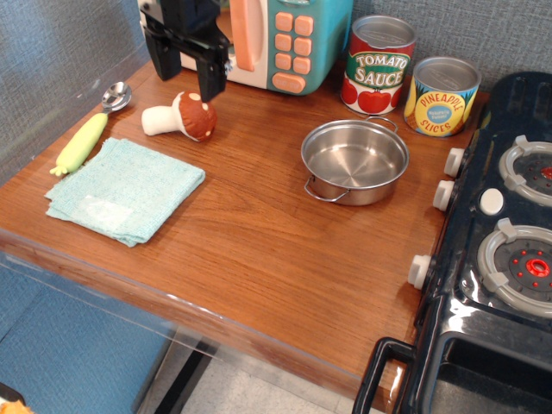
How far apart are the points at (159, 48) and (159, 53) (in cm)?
0.5
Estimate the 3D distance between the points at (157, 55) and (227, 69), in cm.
7.8
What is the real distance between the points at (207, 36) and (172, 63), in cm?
7.8
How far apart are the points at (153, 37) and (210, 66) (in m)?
0.069
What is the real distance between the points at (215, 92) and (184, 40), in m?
0.054
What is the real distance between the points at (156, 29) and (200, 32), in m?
0.054
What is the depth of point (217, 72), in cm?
46.8
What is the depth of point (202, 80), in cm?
47.1
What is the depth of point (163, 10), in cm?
45.0
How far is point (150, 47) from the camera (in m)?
0.490
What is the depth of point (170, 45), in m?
0.485
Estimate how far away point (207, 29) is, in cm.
45.6
